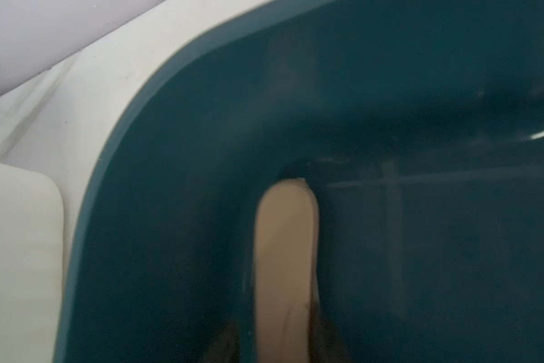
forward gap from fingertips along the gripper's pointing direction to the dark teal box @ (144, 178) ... 1.4 centimetres
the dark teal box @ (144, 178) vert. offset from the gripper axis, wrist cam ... Up: 4.5 centimetres
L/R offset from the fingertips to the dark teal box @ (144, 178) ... Left: 3.7 centimetres
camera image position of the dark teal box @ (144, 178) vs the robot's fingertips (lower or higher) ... Higher
